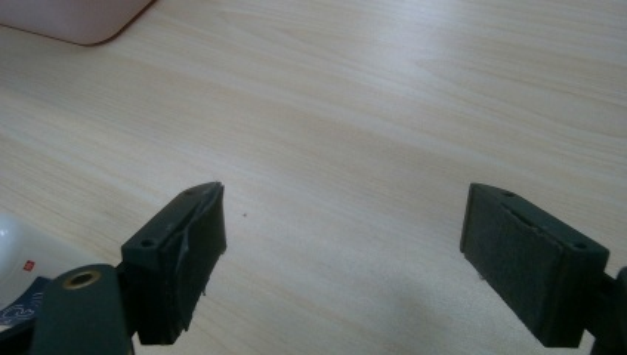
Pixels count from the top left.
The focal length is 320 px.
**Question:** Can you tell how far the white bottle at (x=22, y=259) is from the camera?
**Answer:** 98 mm

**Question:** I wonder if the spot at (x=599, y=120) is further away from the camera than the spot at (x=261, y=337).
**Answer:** Yep

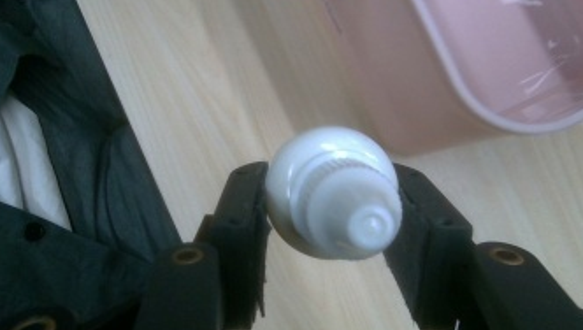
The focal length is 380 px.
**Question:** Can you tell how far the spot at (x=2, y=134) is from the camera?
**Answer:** 310 mm

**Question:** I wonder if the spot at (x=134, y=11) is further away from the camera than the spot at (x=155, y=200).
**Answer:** Nope

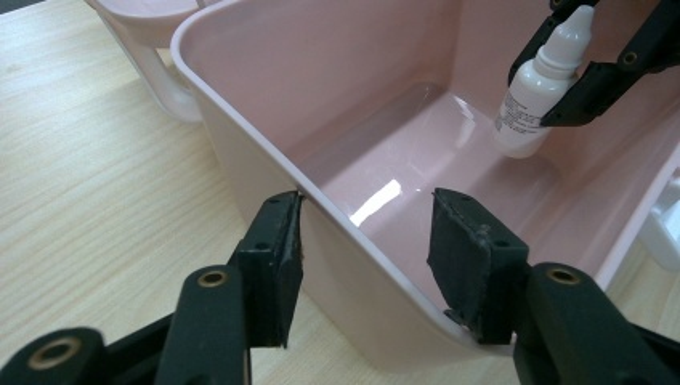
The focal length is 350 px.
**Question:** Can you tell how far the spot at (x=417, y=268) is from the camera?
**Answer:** 216 mm

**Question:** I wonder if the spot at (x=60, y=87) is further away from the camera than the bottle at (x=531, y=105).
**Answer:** Yep

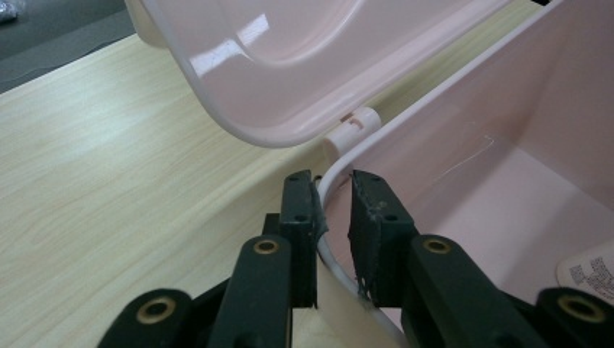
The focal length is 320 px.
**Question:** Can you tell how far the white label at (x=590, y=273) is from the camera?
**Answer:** 187 mm

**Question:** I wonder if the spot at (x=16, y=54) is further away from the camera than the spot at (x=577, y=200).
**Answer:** Yep

